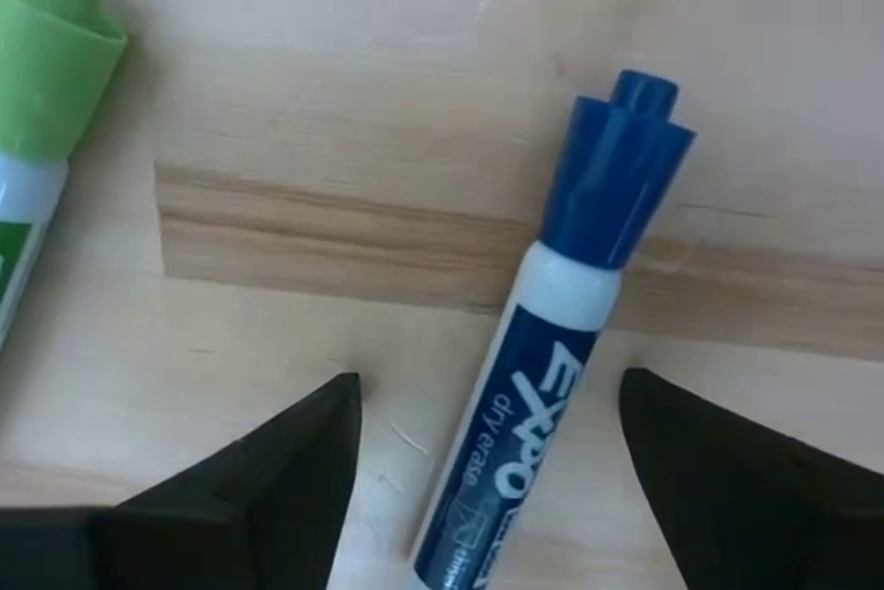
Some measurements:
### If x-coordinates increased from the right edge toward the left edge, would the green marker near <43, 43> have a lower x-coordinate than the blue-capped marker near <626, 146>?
No.

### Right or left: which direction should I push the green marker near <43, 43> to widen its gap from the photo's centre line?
Left.

